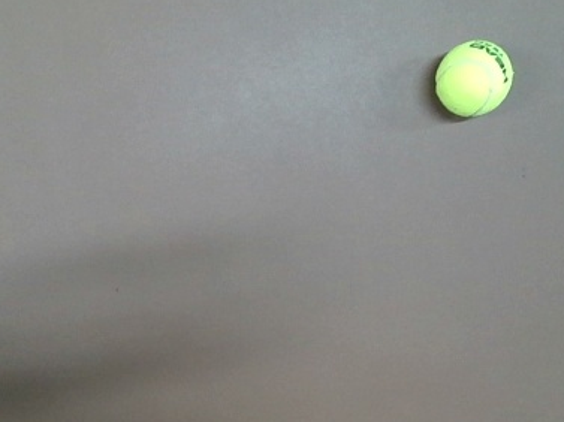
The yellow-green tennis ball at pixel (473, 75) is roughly 6.6cm across.
